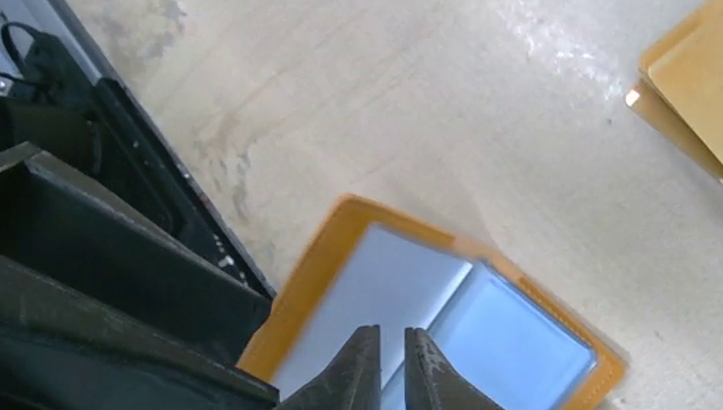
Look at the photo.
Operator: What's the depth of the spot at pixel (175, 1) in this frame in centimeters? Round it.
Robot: 38 cm
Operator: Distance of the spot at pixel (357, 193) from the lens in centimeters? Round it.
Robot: 30 cm
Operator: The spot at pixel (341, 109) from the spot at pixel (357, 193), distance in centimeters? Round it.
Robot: 4 cm
